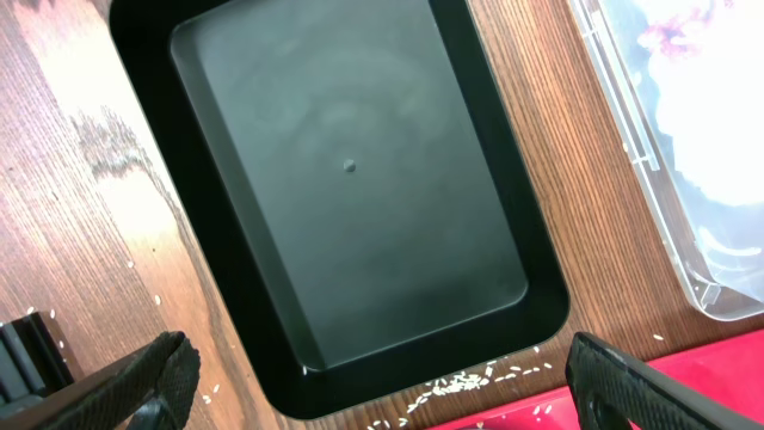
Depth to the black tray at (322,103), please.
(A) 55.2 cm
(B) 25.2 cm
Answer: (B) 25.2 cm
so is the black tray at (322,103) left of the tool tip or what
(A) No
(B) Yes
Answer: (B) Yes
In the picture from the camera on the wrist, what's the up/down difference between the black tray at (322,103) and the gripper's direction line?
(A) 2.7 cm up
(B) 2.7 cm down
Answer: (A) 2.7 cm up
